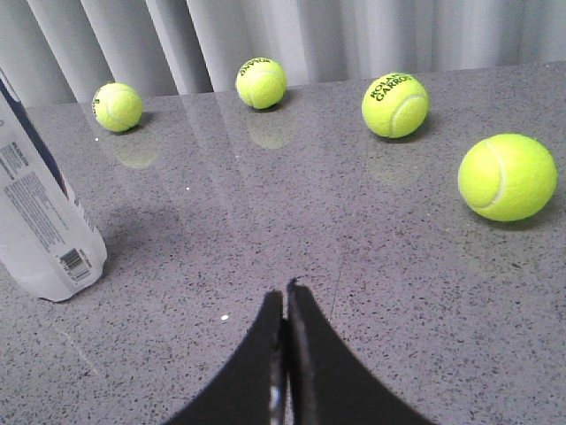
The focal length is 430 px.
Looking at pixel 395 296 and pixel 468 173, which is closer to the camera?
pixel 395 296

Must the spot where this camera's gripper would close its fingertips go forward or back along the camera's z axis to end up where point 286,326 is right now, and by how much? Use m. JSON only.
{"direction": "back", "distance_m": 0.022}

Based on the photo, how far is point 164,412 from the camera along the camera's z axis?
27.4 centimetres

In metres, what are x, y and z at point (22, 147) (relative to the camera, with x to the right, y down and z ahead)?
(-0.181, -0.038, 0.308)

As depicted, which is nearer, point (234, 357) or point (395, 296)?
point (234, 357)

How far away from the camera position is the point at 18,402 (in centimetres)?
30.2

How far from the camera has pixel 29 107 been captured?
0.802 m

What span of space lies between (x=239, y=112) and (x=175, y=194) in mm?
191

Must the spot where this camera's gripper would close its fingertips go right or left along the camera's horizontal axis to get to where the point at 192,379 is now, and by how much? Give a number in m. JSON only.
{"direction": "left", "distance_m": 0.061}

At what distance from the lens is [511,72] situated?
0.545 metres

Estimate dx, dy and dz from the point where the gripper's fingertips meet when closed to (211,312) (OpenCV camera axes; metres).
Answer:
(-0.055, 0.051, 0.214)

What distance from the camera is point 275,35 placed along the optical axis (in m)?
0.638

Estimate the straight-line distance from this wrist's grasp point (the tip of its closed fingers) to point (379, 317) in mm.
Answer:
197

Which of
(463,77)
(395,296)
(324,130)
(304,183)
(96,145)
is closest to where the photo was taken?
(395,296)

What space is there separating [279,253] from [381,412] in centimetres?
30.5

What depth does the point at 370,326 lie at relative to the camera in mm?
293

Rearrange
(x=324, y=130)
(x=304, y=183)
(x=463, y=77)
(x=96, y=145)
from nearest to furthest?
(x=304, y=183) → (x=324, y=130) → (x=463, y=77) → (x=96, y=145)

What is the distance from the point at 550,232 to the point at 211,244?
0.272 m

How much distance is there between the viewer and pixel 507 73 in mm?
545

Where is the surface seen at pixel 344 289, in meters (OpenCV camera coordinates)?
(0.047, 0.065, 0.322)

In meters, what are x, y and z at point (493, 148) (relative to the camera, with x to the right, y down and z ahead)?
(0.157, -0.040, 0.322)

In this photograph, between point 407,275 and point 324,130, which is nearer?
point 407,275

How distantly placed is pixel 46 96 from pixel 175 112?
0.337 m

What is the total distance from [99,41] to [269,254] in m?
0.528

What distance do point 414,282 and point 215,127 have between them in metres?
0.365

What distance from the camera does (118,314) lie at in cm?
34.8

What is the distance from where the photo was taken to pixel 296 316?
0.096 meters
